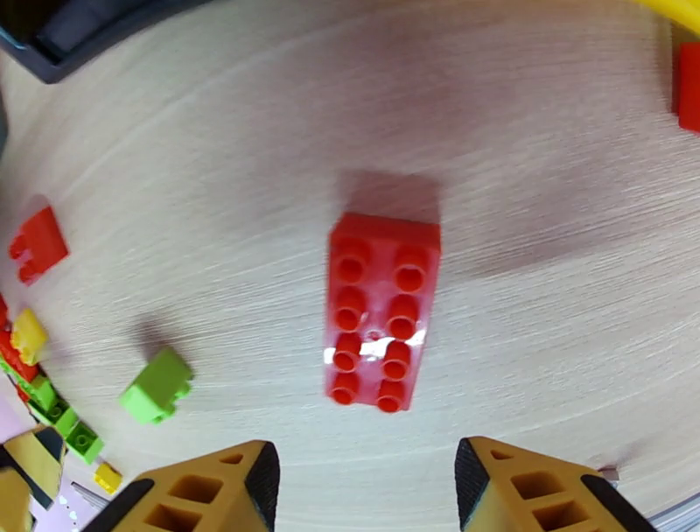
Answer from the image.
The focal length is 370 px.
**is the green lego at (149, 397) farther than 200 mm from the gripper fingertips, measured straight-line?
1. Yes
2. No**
2. No

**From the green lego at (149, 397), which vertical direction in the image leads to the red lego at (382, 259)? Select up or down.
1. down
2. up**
2. up

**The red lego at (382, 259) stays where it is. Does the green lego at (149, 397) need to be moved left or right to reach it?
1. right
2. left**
1. right

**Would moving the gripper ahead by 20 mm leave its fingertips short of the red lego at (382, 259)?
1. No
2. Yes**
2. Yes

